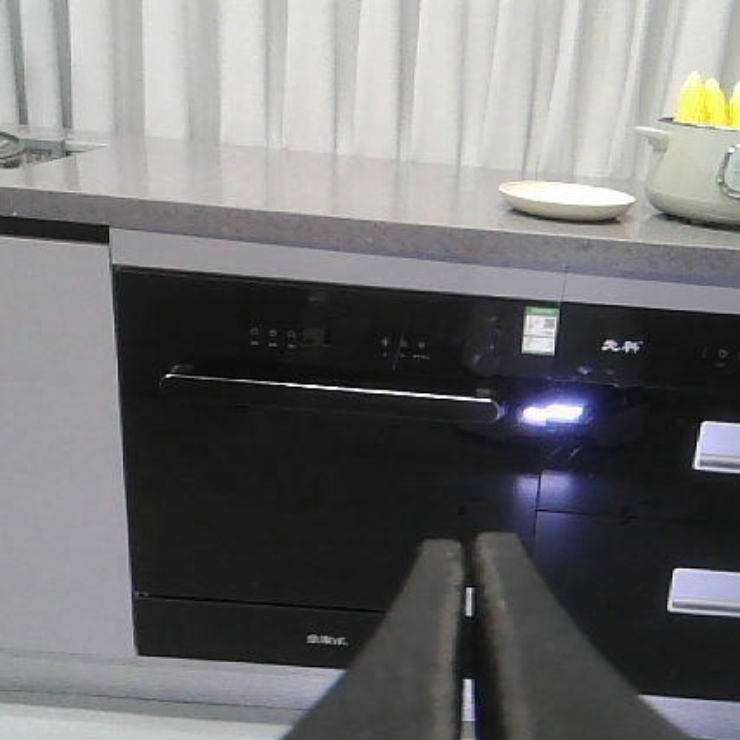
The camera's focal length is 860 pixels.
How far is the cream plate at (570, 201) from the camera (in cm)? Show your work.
Real span ≈ 17.3 cm
Edge pixels: (504, 196), (630, 206)
Span in pixels = sqrt((630 - 504)^2 + (206 - 196)^2) = 126 px
Distance from the camera = focal length * real span / span in pixels = 860 * 17.3 / 126 = 118.1 cm
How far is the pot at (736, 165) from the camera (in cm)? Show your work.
Real span ≈ 12.4 cm
Edge pixels: (732, 223), (739, 128)
Span in pixels = sqrt((739 - 732)^2 + (223 - 128)^2) = 95 px
Distance from the camera = focal length * real span / span in pixels = 860 * 12.4 / 95 = 112.3 cm
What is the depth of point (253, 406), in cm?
117.0
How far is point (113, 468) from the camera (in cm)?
121.0
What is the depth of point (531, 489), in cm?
122.2
